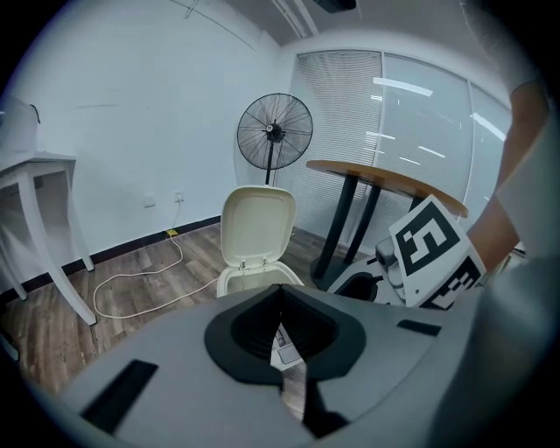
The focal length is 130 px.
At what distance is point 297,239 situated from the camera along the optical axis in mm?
1484

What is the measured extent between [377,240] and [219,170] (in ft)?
6.35

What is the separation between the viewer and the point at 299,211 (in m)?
1.73

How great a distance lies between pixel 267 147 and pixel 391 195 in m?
1.42

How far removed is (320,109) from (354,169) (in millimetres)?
1441

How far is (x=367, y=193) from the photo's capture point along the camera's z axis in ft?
4.13

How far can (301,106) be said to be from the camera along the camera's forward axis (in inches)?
41.03

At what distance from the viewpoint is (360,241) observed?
110.6cm

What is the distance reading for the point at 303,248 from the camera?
4.303ft

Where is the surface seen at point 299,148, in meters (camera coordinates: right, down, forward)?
(0.189, -0.750, 1.232)

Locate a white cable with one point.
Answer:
(133, 274)

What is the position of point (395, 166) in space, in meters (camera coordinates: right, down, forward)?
(1.174, -0.574, 1.057)

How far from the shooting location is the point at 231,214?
28.0 centimetres

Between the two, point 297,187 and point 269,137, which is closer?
point 269,137

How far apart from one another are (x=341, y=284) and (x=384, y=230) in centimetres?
153.2

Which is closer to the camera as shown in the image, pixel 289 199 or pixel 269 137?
pixel 289 199

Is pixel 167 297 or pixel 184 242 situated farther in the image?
pixel 184 242

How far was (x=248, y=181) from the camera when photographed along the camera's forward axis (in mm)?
1721
